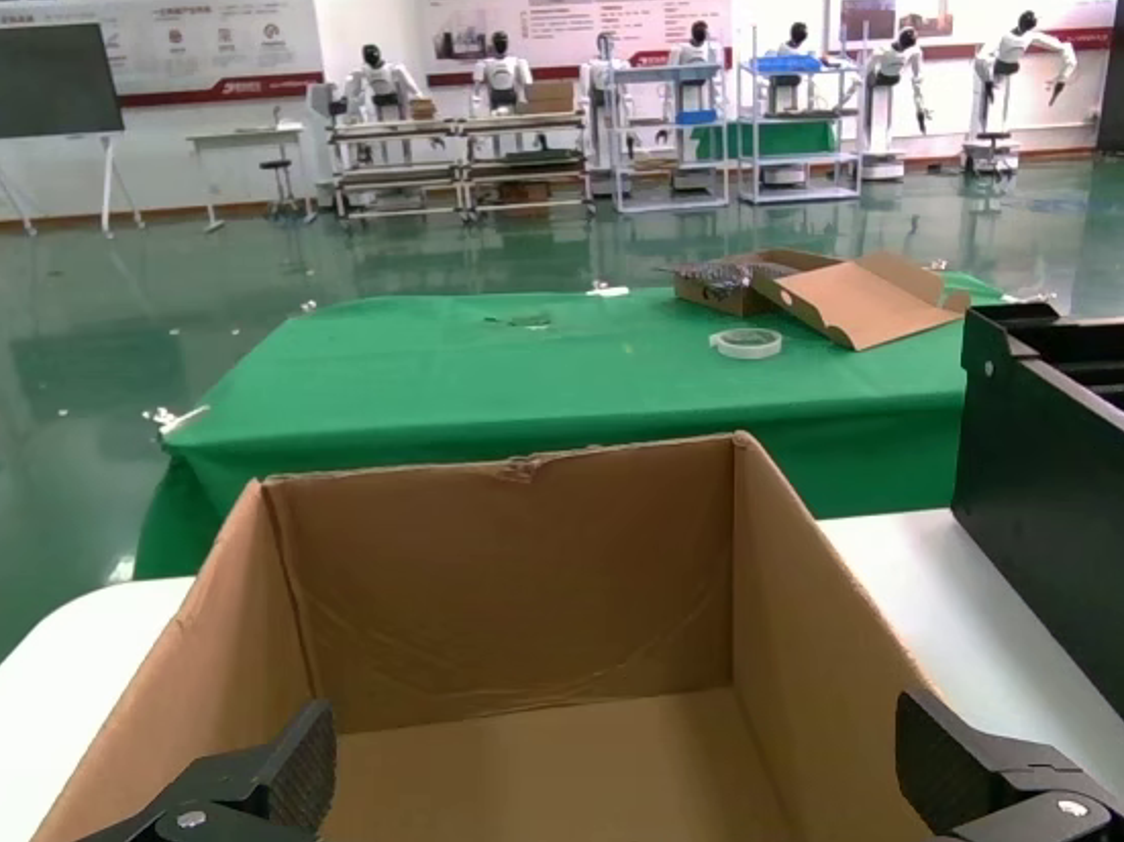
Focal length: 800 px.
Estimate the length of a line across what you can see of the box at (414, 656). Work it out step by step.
True size: about 25.5 cm
Opposite edges: (147, 659), (904, 651)
Size in the image = sqrt((904 - 147)^2 + (659 - 651)^2) = 757 px
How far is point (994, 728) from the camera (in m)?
0.417
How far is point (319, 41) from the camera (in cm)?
666.1
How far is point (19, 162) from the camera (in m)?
6.310
